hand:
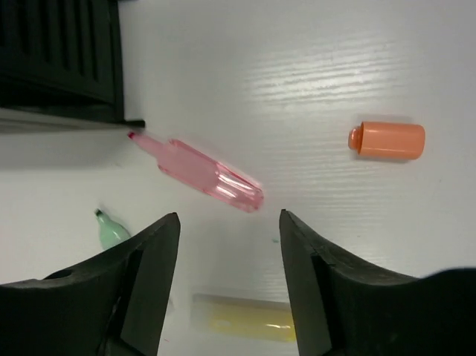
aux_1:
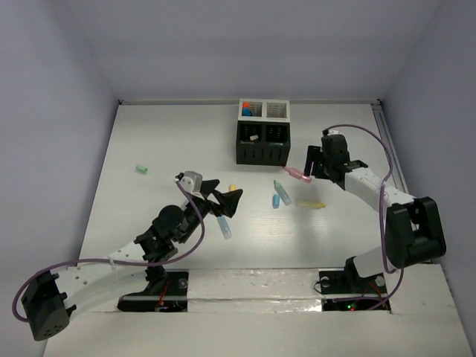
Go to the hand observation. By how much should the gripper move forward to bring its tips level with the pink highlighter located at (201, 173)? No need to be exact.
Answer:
7 centimetres
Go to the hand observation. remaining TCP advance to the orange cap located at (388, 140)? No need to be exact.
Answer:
6 centimetres
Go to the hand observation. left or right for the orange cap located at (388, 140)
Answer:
Right
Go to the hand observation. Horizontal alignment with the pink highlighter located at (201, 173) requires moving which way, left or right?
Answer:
Left
